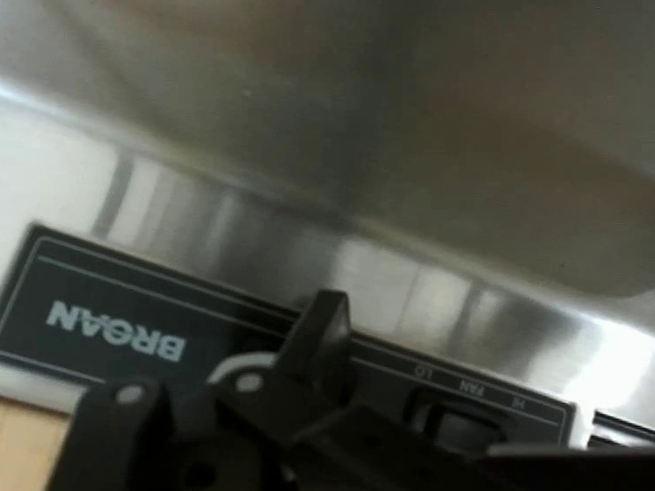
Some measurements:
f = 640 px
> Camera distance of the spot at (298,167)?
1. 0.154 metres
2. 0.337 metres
1.
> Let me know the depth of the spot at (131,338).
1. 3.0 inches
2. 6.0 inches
2.
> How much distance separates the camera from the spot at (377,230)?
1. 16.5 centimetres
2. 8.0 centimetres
1.
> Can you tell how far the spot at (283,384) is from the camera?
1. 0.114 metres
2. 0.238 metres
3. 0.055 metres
1.
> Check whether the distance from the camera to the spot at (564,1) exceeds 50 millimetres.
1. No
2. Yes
2.
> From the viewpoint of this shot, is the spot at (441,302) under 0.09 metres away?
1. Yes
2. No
2.
